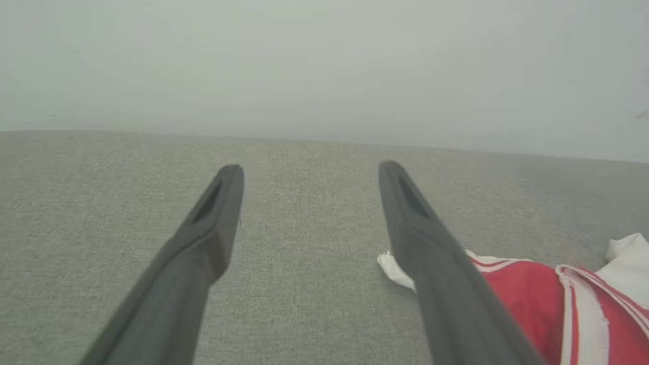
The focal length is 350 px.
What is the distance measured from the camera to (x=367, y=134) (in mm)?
633

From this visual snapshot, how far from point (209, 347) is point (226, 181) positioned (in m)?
0.16

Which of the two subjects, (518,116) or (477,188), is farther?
(518,116)

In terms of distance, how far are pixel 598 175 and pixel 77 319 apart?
1.945 ft

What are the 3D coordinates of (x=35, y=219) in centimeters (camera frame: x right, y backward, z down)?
(-23.5, -27.6, 3.1)

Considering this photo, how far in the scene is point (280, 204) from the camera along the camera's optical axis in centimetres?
32.3

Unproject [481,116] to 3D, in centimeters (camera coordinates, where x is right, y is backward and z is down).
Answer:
(29.9, -63.8, -12.5)

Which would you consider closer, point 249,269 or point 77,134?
point 249,269

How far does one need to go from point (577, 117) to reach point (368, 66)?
453 millimetres

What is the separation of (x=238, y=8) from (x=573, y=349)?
529 millimetres

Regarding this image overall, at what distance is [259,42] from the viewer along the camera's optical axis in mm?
516

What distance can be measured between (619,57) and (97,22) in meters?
0.89

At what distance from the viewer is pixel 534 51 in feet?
1.87

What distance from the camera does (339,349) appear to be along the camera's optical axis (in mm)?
220

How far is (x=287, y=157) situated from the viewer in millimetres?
403

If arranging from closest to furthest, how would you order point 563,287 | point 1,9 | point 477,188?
point 563,287 < point 477,188 < point 1,9

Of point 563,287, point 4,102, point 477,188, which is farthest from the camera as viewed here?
point 4,102

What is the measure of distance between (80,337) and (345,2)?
497 mm

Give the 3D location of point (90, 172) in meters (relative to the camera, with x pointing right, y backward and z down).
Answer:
(-0.233, -0.338, -0.010)

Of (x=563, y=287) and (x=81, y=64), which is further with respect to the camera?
(x=81, y=64)

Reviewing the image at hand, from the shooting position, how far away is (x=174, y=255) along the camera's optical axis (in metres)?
0.07

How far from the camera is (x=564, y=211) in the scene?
0.37m

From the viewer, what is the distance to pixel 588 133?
687 millimetres
